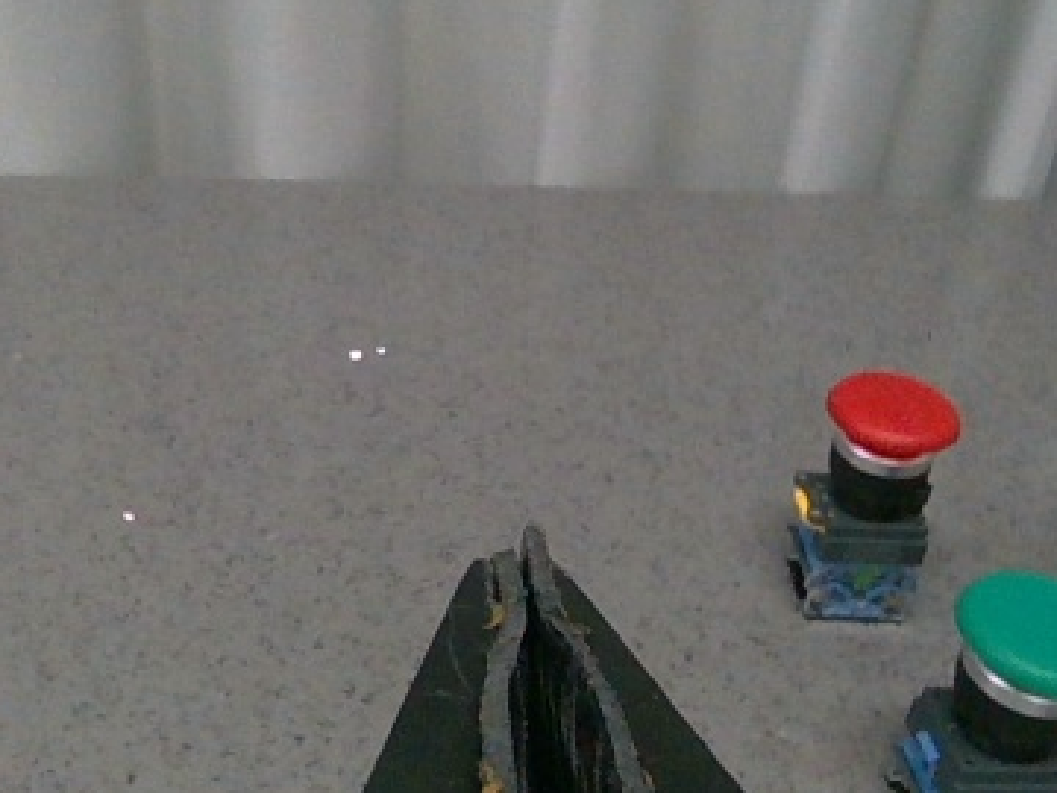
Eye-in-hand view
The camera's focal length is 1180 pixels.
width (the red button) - 3.7 centimeters
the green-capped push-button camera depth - 27.1 centimeters
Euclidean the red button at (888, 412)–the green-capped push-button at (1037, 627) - 8.6 centimeters
